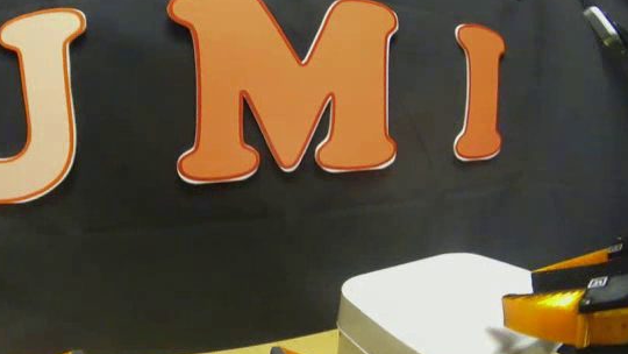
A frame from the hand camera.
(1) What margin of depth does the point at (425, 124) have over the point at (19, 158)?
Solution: by 286 mm
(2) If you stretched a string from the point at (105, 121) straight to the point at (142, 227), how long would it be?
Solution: Approximately 179 mm.
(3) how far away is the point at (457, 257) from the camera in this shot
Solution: It's about 451 mm away.
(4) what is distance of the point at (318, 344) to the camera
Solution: Approximately 668 mm.
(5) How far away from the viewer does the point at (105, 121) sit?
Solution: I'd estimate 418 mm.
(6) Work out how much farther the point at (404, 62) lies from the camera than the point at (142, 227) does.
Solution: 134 mm farther.
